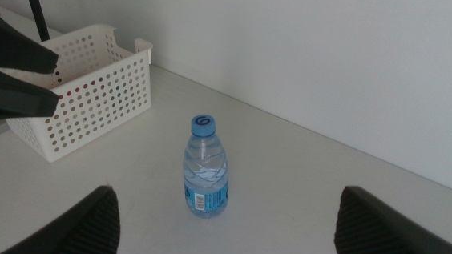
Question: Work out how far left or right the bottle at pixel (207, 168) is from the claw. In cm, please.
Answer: left: 1.0

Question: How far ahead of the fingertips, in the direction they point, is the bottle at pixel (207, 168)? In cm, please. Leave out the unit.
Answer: 31.9

